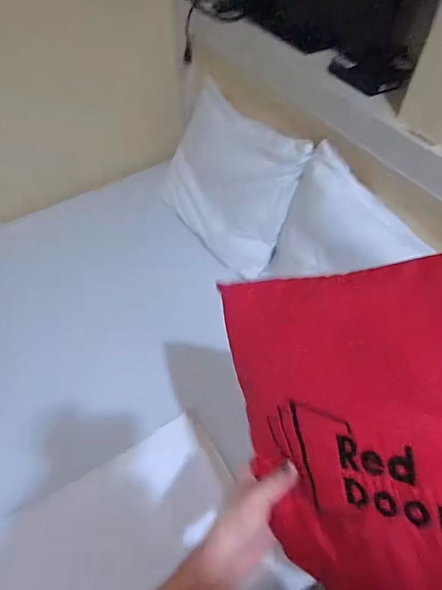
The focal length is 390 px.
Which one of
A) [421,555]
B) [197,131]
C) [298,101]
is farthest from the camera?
[197,131]

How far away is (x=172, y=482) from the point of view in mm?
793

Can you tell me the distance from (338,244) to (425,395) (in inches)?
21.54

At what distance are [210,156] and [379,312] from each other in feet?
2.970

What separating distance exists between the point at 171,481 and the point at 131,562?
15.2cm

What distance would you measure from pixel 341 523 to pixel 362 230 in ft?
1.822

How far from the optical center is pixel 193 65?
3.727 ft

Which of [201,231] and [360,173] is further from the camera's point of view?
[201,231]

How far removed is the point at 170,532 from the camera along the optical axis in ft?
2.476

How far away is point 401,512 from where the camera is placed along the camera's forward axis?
0.930 ft

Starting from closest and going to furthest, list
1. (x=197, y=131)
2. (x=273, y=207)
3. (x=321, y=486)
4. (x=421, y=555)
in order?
(x=421, y=555) → (x=321, y=486) → (x=273, y=207) → (x=197, y=131)

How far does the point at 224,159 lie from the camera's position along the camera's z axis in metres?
1.061

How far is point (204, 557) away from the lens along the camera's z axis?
36.7 centimetres

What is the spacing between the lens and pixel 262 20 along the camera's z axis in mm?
860

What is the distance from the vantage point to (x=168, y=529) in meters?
0.758

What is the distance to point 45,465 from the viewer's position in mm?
755

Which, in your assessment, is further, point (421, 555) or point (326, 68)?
point (326, 68)

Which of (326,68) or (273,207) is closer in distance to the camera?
(326,68)

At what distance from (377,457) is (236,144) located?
0.889 metres

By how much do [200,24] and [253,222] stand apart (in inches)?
20.35

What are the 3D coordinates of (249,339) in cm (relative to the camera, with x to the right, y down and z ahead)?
(2.8, 4.5, 38.8)

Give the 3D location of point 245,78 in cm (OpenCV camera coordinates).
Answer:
(5.9, -52.0, 93.5)

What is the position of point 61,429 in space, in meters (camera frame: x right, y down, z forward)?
(-0.323, 0.272, 0.790)
